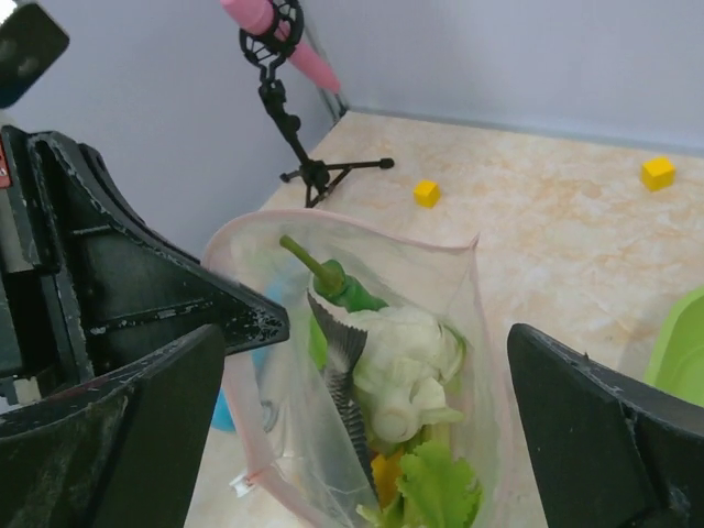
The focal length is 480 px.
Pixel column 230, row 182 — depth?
around 31.5 in
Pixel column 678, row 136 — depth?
around 21.9 in
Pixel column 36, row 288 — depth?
around 7.0 in
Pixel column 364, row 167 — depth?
around 29.3 in
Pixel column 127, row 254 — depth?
around 7.6 in
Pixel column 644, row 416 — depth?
around 2.9 in
